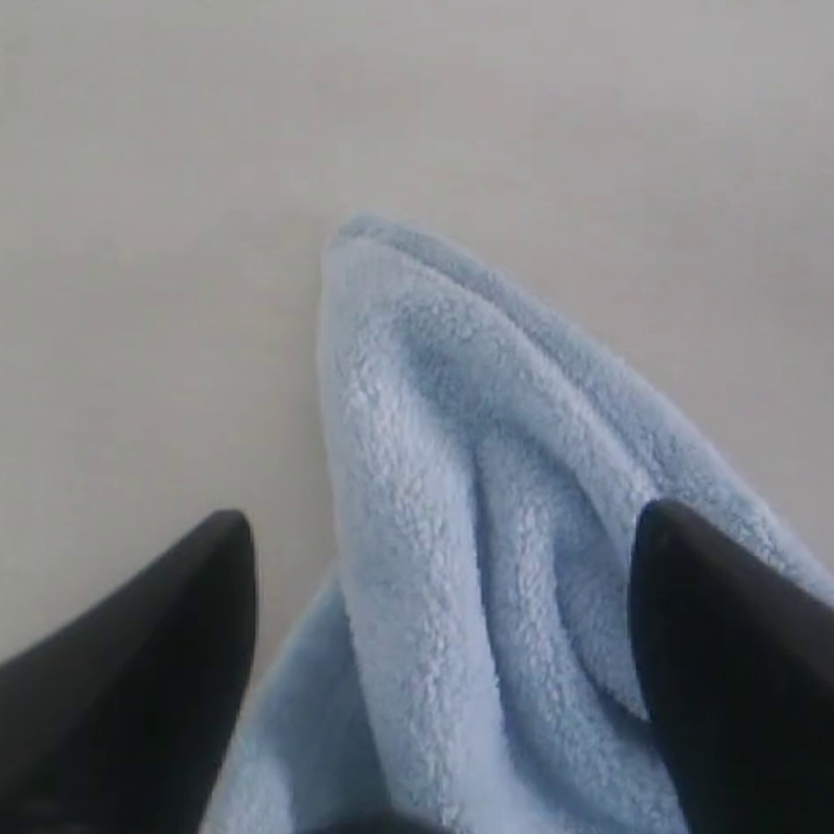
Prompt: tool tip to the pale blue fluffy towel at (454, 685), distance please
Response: About 0.093 m.

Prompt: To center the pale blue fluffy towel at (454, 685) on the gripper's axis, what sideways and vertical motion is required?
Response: 0.001 m right, then 0.068 m down.

